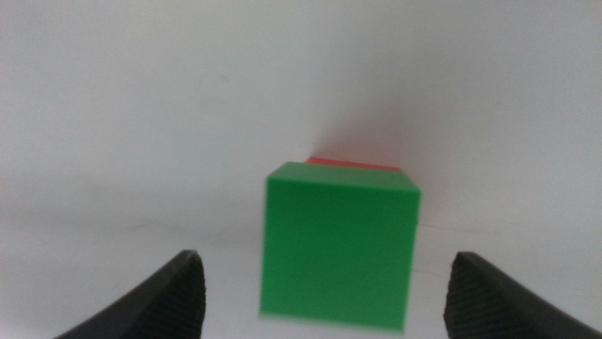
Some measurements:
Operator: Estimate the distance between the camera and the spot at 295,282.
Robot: 14.9 centimeters
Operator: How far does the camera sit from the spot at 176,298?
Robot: 9.6 centimeters
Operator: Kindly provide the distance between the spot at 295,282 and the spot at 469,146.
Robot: 13.1 centimeters
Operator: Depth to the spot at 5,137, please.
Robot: 26.1 centimeters
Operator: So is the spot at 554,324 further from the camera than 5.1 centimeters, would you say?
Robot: yes
